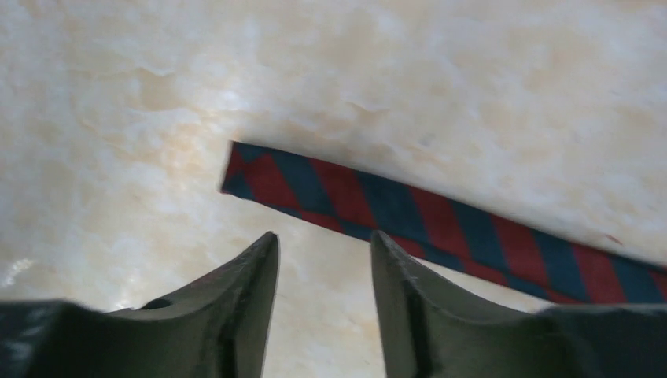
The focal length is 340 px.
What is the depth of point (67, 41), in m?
0.239
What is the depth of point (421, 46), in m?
0.213
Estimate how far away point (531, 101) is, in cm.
21.0
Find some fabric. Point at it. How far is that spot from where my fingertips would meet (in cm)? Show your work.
Where the fingertips would meet: pixel (324, 238), depth ≈ 14.9 cm
Fabric: pixel (341, 198), depth ≈ 22.5 cm
Ahead = object depth - fingertip depth = 22.5 - 14.9 = 7.6 cm
Right of the fingertips ≈ 0.9 cm
Down from the fingertips ≈ -1.5 cm
Total distance = √(ahead² + right² + down²) = √(7.6² + 0.9² + (-1.5)²) = 7.8 cm
